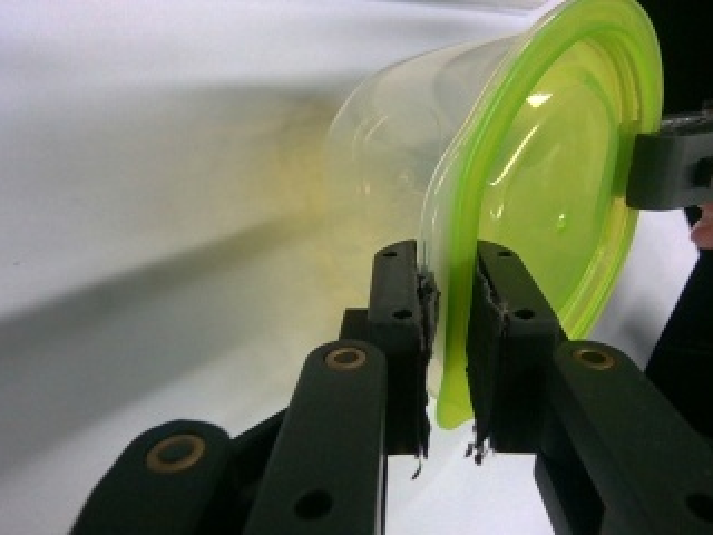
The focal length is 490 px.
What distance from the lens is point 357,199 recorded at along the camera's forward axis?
16.5 centimetres

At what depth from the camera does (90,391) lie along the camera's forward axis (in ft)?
0.369

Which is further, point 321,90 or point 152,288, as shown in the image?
point 321,90

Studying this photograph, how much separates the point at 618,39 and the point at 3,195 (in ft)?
0.499

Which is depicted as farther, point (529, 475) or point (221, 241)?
point (529, 475)

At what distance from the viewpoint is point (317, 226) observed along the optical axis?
165mm

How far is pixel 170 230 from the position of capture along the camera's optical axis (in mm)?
133

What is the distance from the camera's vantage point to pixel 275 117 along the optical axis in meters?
0.165

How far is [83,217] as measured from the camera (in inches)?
4.74

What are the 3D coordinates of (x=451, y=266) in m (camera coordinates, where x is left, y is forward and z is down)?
(-0.019, 0.094, 0.000)

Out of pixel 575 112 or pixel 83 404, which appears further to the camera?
pixel 575 112

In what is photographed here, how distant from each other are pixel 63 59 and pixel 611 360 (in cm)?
14.1

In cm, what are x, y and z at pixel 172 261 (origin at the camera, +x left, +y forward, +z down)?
(4.8, 13.1, -0.1)

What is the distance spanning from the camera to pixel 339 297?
16.3 centimetres

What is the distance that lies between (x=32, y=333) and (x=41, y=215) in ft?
0.088

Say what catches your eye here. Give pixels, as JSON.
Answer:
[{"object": "clear tub", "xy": [393, 123]}]

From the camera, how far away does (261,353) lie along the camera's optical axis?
141 mm

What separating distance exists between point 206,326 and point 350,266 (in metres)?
0.053
